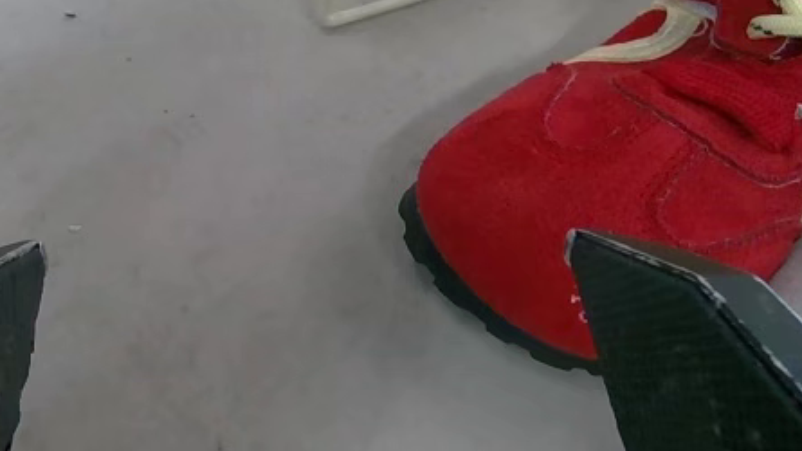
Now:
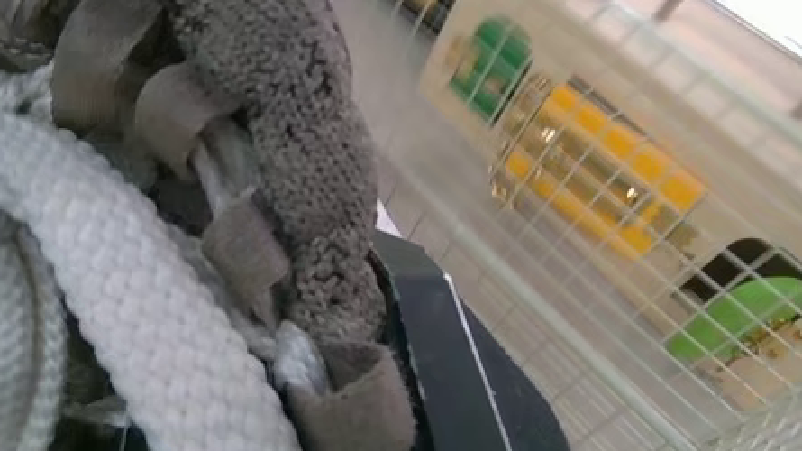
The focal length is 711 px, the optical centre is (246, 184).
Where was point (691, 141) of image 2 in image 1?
out of view
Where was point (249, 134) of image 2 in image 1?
moved
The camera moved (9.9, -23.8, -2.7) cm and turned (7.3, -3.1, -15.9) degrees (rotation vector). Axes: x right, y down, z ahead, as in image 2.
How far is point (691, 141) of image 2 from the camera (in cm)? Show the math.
In image 1: out of view, so can't triangulate
Depth by eye ≈ 36.5 cm
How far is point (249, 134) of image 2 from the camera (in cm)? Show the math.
In image 1: it moved, so can't triangulate
Depth by eye ≈ 6.9 cm
